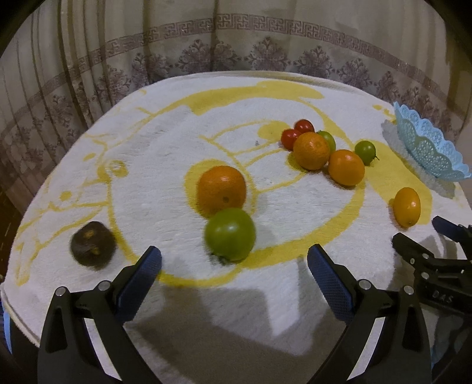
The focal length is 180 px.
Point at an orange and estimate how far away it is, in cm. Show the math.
Location: (221, 185)
Edges: (196, 196), (244, 182)
Span in the image = √((244 − 196)² + (196 − 182)²) = 50 px
Actual span ≈ 3.7 cm
Distance from the camera = focal length × actual span / span in the image = 180 × 3.7 / 50 = 13.3 cm
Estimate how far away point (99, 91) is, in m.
0.377
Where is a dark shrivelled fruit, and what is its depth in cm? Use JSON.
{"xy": [94, 243], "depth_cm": 10.2}
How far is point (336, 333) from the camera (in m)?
0.081
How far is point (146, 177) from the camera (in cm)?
17.2
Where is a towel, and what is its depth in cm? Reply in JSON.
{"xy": [256, 319], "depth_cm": 9.6}
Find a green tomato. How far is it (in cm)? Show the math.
Location: (230, 232)
Edges: (221, 256), (240, 208)
Span in the image = √((240 − 221)² + (256 − 208)²) = 52 px
Actual span ≈ 3.3 cm
Distance from the camera = focal length × actual span / span in the image = 180 × 3.3 / 52 = 11.4 cm
